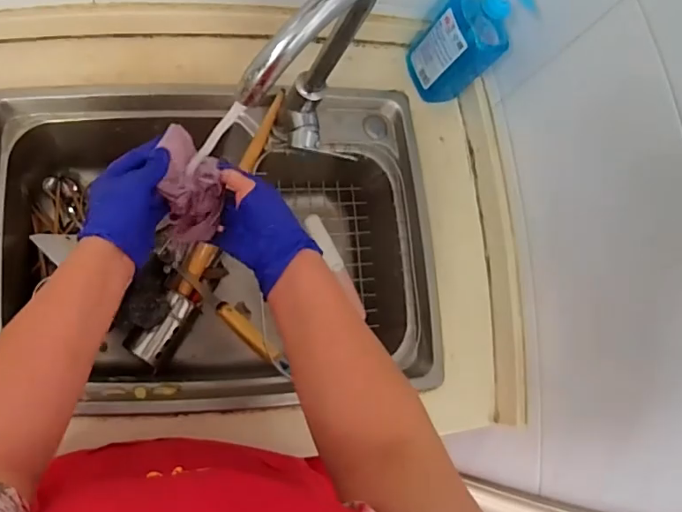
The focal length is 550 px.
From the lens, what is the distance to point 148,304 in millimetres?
715

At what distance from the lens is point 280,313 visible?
1.520ft

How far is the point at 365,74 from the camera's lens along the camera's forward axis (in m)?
0.790

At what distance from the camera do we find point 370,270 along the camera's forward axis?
822 mm

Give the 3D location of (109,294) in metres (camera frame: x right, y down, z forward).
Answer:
(-0.179, 0.032, 0.398)

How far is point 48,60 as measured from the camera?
0.623 meters

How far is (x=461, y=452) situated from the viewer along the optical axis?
2.525ft

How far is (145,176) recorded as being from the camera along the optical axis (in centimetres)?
45.2

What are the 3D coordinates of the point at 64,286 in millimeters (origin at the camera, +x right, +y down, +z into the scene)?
(-201, 25, 362)

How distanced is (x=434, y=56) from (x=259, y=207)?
410 millimetres

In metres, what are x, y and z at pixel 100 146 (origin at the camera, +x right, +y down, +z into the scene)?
(-0.349, -0.161, 0.730)

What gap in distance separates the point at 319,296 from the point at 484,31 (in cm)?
49.4

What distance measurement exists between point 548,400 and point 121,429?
1.791 feet

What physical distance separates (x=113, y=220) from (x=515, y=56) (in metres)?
0.597

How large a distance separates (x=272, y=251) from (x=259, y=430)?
0.250m

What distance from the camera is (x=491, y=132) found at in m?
0.792

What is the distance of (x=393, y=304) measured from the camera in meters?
0.786
